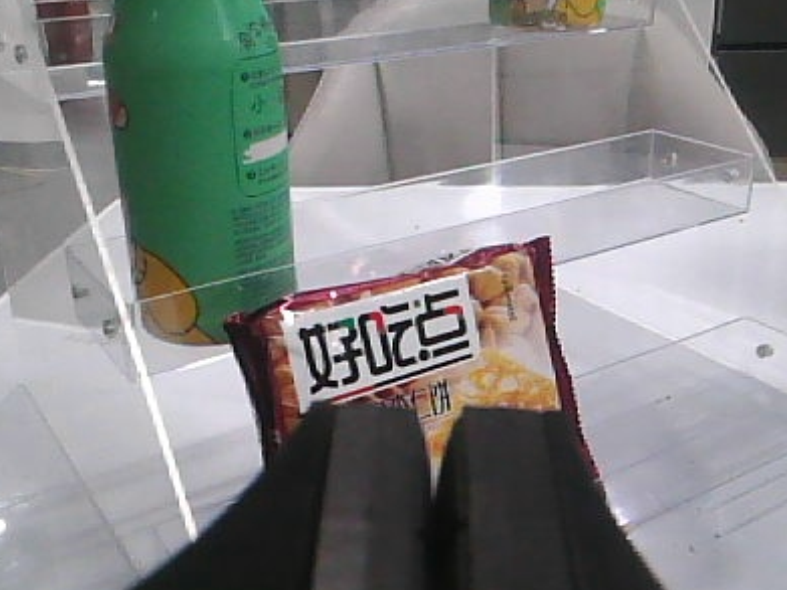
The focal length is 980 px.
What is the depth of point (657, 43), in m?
1.044
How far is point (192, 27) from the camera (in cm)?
35.0
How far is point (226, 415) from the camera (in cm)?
53.8
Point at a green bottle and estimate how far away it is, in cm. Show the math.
Location: (192, 47)
Edges: (107, 85), (281, 67)
Span in the image = sqrt((281 - 107)^2 + (85 - 67)^2) = 175 px
Physical span: about 6.3 cm
Distance = focal length * physical span / span in the image = 980 * 6.3 / 175 = 35.3 cm
